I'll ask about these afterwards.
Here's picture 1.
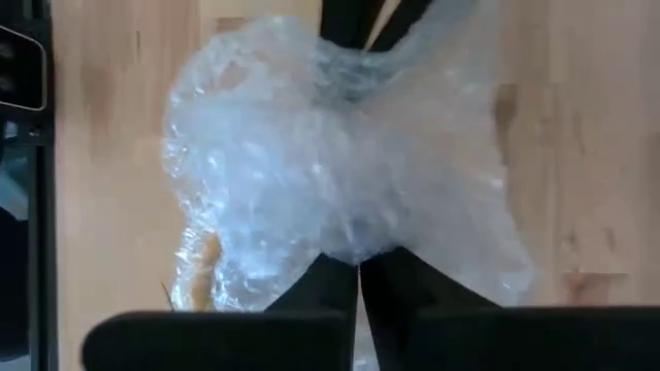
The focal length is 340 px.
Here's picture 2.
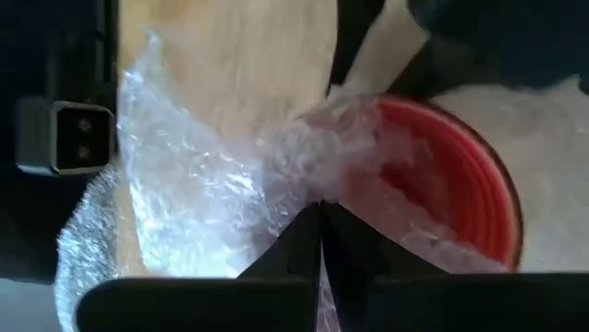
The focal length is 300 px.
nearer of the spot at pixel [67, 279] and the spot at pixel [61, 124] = spot at pixel [61, 124]
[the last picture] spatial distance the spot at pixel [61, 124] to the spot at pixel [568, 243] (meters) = 0.314
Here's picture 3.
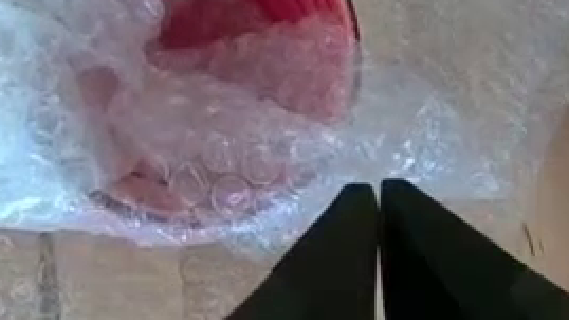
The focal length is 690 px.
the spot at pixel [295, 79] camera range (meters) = 0.175
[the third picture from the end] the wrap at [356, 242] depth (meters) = 0.088
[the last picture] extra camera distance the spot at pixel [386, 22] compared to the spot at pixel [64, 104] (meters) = 0.146
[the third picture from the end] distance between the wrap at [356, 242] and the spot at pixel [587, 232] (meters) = 0.185
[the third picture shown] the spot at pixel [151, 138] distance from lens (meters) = 0.162
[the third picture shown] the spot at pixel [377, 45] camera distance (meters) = 0.295
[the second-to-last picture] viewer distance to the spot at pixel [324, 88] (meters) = 0.195
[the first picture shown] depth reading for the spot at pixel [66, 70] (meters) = 0.208
